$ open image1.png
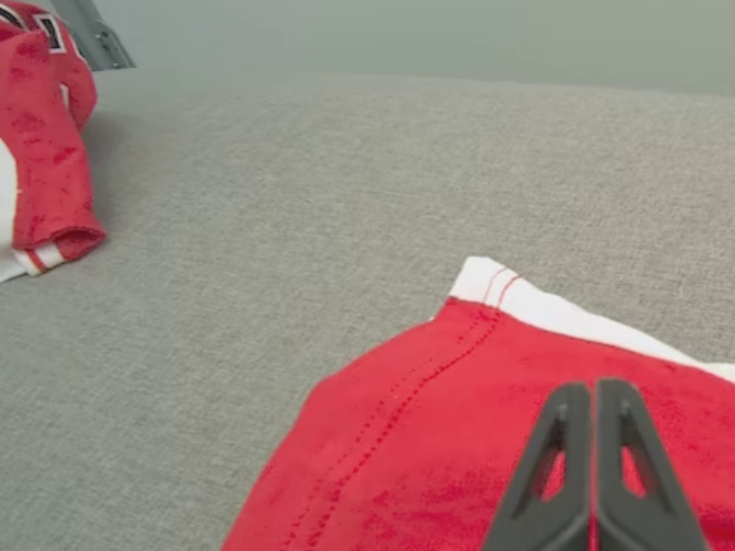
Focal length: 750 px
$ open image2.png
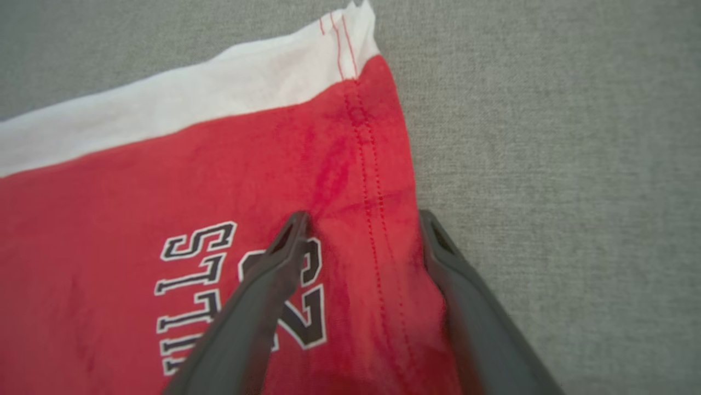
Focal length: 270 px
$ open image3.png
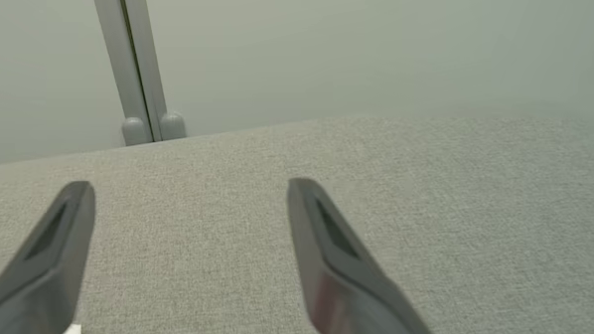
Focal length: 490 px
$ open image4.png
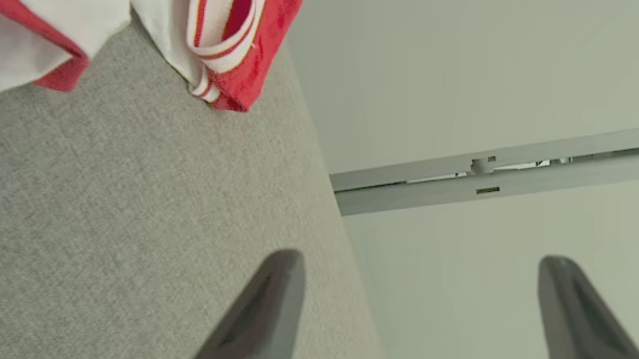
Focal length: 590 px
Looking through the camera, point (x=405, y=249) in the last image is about 0.939 m away.
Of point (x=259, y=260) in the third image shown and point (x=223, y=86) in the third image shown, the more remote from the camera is point (x=223, y=86) in the third image shown.
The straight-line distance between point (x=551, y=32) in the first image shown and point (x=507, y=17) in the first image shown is 0.050 m.
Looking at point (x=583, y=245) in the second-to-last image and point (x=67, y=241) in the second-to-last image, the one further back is point (x=583, y=245) in the second-to-last image.
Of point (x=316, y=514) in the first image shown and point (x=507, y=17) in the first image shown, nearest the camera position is point (x=316, y=514) in the first image shown.
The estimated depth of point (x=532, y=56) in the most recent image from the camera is 0.769 m.
